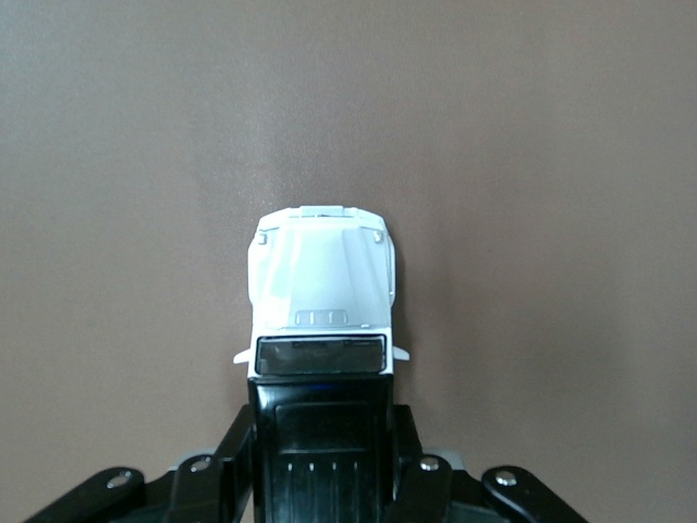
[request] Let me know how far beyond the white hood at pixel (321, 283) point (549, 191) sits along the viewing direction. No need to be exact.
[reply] 3 cm
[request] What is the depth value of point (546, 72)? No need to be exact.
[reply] 16 cm
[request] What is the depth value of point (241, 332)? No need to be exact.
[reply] 17 cm
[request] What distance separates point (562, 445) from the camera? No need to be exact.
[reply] 17 cm
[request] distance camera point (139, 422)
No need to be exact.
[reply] 18 cm
